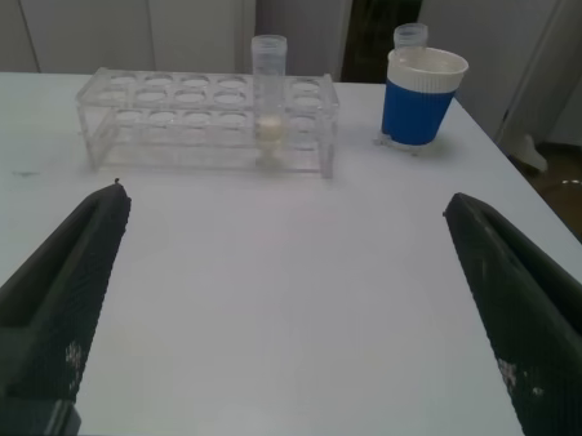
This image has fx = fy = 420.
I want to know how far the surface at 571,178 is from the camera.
About 70.0in.

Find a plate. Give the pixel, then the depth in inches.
The camera can't see the plate from here.

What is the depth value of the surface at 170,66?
About 50.4in.

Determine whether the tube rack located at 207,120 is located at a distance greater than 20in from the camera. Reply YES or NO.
NO.

